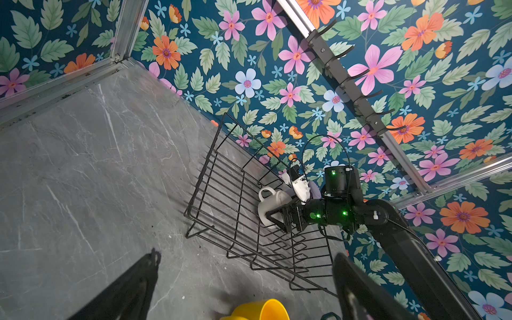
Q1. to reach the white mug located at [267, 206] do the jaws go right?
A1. yes

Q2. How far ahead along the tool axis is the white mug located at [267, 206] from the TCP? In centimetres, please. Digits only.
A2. 34.5

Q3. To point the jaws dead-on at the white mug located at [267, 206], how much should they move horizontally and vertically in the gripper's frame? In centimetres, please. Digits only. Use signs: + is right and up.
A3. 6.8, -25.0

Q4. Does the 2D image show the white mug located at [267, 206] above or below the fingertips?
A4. above

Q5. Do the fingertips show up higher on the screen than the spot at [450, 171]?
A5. no

